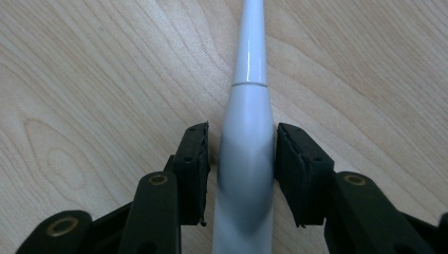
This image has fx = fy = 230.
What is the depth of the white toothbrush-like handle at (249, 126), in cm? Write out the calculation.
Actual size ≈ 1.8 cm
Opposite edges: (223, 126), (273, 127)
Size in pixels = √((273 - 223)² + (127 - 126)²) = 50 px
Distance from the camera = focal length · actual size / size in pixels = 230 · 1.8 / 50 = 8.3 cm
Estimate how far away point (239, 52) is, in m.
0.086
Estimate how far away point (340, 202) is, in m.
0.061
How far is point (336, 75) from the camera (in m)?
0.112
